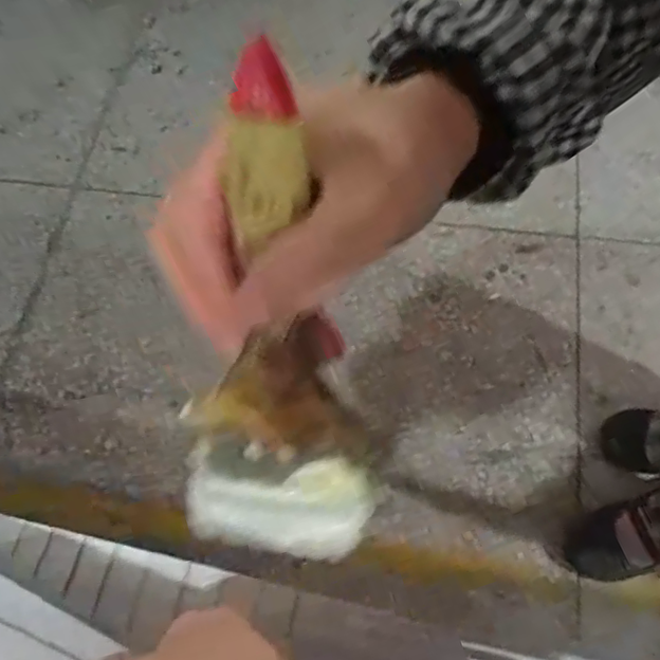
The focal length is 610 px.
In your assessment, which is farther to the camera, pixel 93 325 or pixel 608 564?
pixel 93 325

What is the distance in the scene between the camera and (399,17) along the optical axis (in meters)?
0.23

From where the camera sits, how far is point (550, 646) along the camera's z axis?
857 mm

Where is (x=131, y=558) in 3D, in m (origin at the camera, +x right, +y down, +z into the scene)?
(-0.089, 0.103, 0.275)

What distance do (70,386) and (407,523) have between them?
61.4 cm

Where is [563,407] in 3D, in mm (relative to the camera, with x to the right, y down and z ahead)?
(386, 129, 1012)

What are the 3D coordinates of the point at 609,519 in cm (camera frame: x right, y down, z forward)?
(42.4, 28.8, 92.7)

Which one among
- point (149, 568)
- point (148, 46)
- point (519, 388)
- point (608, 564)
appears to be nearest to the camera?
point (149, 568)

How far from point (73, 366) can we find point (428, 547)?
2.205ft

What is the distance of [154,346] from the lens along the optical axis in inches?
42.53

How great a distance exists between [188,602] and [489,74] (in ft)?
0.80

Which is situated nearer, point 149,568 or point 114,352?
point 149,568

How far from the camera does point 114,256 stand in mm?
1139

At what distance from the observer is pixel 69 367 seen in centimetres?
107.1

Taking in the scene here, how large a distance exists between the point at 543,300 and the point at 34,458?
90.7cm

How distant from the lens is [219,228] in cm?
19.0

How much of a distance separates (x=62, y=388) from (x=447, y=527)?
0.68 m

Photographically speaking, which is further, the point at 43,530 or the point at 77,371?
the point at 77,371

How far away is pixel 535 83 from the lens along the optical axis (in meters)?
0.21

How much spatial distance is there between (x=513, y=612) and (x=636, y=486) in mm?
272

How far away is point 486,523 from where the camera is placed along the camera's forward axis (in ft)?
3.10

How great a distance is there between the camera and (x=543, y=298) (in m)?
1.09

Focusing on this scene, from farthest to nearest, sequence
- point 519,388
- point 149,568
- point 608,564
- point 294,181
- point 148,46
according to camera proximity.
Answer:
point 148,46, point 519,388, point 608,564, point 149,568, point 294,181
